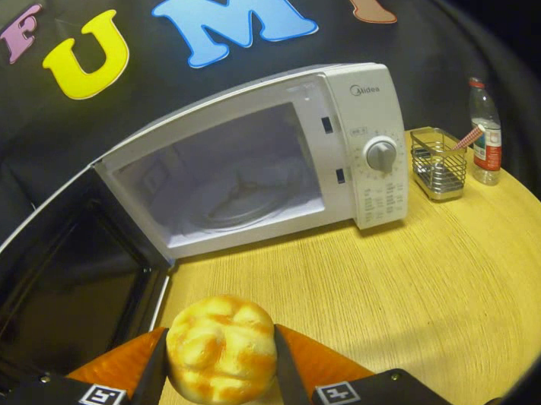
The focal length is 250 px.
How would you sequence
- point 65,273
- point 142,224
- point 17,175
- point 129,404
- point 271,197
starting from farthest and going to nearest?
point 17,175
point 271,197
point 142,224
point 65,273
point 129,404

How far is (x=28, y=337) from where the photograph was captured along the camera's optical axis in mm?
100

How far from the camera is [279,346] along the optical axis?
0.368 ft

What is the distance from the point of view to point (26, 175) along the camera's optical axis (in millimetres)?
586

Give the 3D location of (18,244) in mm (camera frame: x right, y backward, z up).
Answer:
(-220, -132, -34)

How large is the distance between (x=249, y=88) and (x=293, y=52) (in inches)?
16.55

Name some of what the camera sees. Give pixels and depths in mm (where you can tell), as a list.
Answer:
- white microwave (367,140): 252 mm
- clear bottle (490,134)
- wooden table (382,307): 230 mm
- round golden bread bun (221,350): 97 mm
- wire mesh holder (439,165)

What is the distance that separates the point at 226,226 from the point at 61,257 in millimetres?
240

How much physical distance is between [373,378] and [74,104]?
0.871m

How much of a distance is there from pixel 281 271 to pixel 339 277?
7.8 centimetres

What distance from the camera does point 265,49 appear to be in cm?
50.9

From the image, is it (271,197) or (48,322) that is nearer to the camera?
(48,322)

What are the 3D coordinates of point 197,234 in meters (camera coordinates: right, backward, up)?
(-0.113, -0.374, -0.056)

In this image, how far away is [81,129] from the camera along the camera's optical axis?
568 millimetres

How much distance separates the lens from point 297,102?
0.239m

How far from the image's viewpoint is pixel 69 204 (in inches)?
8.39

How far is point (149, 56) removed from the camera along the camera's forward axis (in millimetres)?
494

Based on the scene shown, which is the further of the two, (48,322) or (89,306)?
(89,306)
